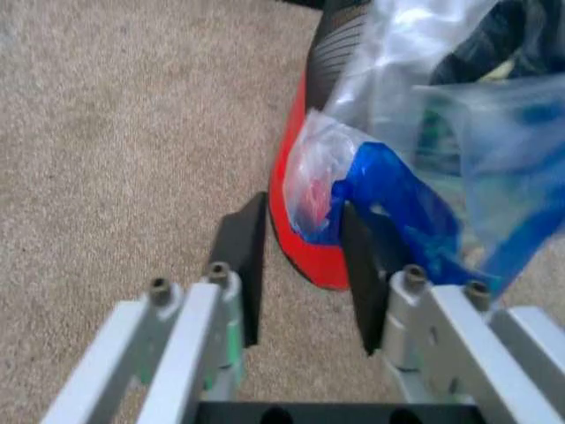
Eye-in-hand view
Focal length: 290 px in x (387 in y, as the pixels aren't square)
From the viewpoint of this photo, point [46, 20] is 35.2 cm away.
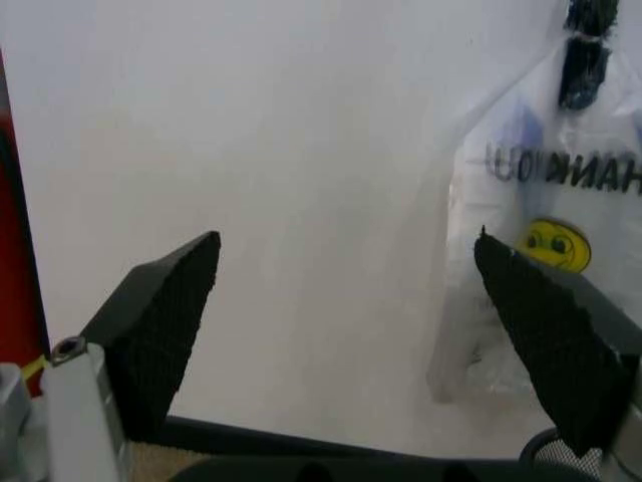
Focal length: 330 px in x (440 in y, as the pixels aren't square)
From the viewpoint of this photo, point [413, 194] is 45.5 cm away.
